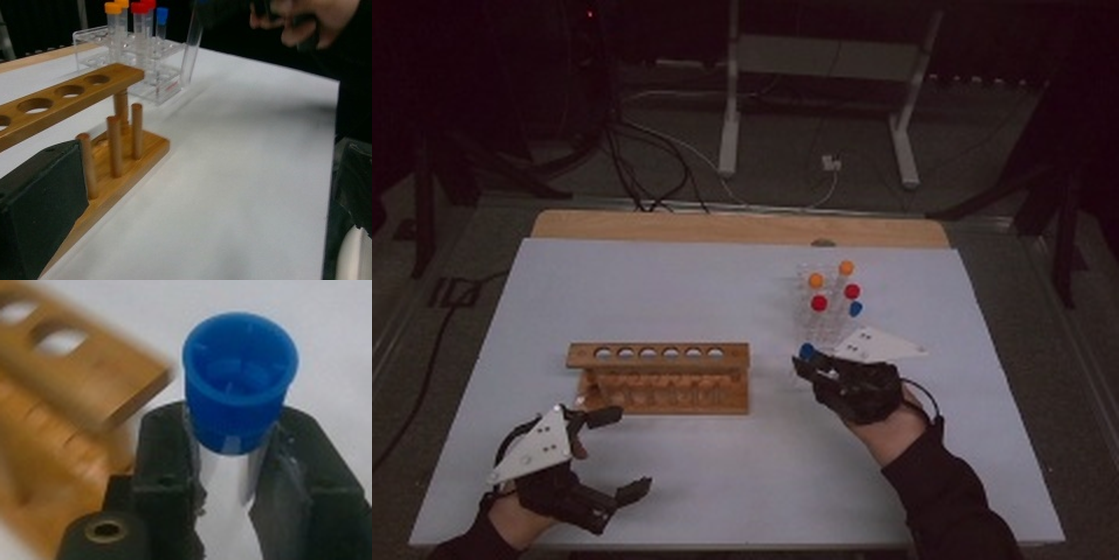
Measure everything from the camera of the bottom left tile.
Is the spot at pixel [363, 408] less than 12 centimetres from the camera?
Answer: no
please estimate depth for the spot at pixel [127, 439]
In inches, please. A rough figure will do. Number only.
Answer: 9
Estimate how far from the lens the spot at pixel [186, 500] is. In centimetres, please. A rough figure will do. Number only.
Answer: 8
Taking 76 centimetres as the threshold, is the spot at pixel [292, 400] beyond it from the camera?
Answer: no
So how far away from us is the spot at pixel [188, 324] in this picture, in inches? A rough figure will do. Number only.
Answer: 14
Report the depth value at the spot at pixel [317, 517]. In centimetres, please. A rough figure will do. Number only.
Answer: 7
